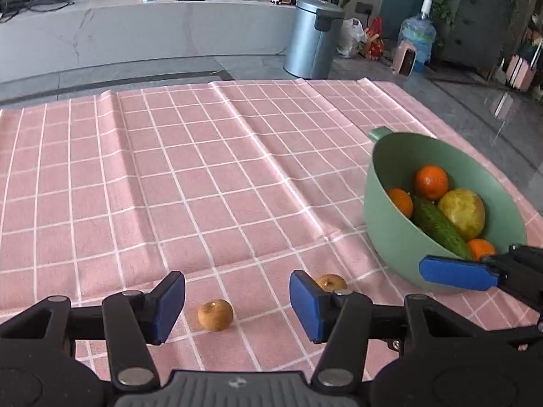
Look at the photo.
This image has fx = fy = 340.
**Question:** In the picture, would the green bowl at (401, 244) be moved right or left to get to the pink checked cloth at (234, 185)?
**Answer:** left

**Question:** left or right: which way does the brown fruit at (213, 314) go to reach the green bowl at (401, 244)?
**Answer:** right

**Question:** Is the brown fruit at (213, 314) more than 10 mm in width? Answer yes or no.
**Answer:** Yes

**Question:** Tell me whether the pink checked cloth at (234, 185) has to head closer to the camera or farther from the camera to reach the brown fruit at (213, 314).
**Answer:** closer

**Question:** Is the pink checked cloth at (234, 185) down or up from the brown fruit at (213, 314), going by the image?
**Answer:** up

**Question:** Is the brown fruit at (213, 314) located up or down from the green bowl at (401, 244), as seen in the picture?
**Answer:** down

